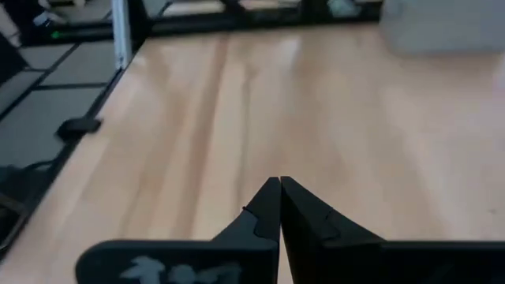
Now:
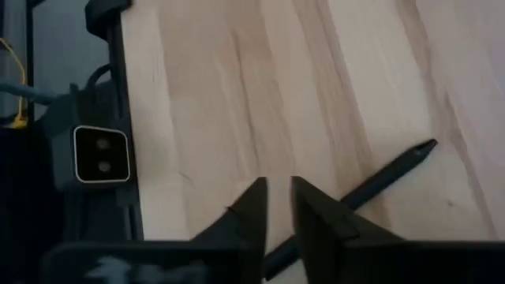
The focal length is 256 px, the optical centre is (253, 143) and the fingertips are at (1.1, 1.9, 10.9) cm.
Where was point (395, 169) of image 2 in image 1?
out of view
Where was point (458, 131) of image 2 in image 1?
out of view
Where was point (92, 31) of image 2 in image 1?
[60, 134]
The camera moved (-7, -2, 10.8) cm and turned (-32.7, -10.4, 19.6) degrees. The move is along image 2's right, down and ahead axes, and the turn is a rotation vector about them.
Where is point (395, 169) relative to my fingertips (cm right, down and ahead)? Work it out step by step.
In image 1: out of view, so can't triangulate
Estimated depth ≈ 14.5 cm
Right of the camera = (x - centre x) * depth / focal length = (395 - 253) * 14.5 / 256 = 8.0 cm
Down from the camera = (y - centre y) * depth / focal length = (169 - 143) * 14.5 / 256 = 1.5 cm
From the fingertips = (right, down, depth) - fingertips = (8.0, 1.5, 14.5) - (1.1, 1.9, 10.9) = (6.9, -0.4, 3.6) cm
Between the fingers? no
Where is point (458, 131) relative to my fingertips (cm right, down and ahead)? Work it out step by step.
In image 1: out of view, so can't triangulate
Estimated depth ≈ 13.9 cm
Right of the camera ≈ 11.3 cm
Down from the camera ≈ -0.7 cm
From the fingertips = (right, down, depth) - fingertips = (11.3, -0.7, 13.9) - (1.1, 1.9, 10.9) = (10.2, -2.6, 3.0) cm
Between the fingers? no
